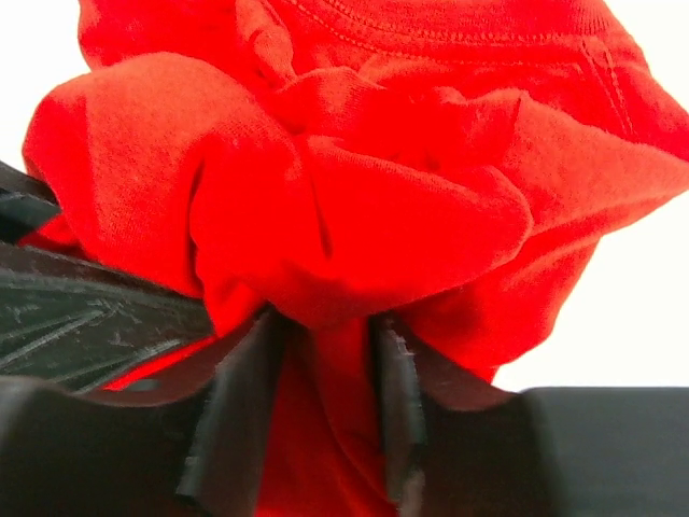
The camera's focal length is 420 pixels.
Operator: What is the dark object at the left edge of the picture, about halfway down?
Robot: A black, scuffed gripper-like part
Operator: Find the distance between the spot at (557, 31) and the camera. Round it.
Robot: 13 cm
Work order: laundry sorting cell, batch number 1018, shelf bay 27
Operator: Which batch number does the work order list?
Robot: 1018
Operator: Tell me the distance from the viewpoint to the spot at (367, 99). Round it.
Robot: 11 cm
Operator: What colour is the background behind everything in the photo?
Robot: The background is white.
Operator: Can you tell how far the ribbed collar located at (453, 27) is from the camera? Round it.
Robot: 13 cm
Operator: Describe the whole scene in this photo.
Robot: A bunched-up red fabric garment with visible stitching fills most of the view against a plain white background. Two blurry dark gripper fingers are at the bottom, closed around part of the cloth. More black, scuffed mechanical parts reach in from the left.
